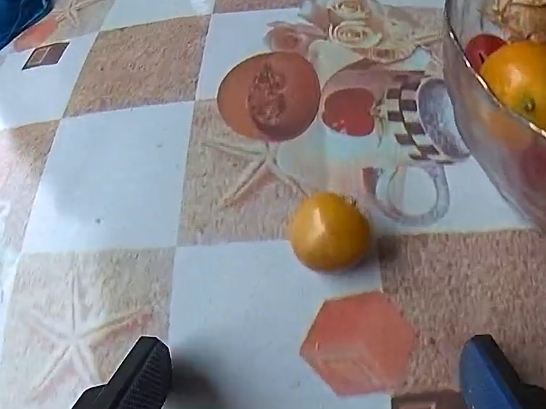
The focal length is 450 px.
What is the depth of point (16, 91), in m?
0.185
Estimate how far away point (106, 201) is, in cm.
14.9
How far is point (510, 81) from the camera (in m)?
0.108
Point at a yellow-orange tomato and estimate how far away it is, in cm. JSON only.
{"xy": [531, 79], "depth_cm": 10.6}
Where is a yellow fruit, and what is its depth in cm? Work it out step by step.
Location: (330, 237)
Opposite edges: (299, 205), (356, 262)
Span in the image = sqrt((356 - 299)^2 + (262 - 205)^2) = 81 px
Real span ≈ 2.3 cm
Depth = focal length * real span / span in the image = 450 * 2.3 / 81 = 12.8 cm
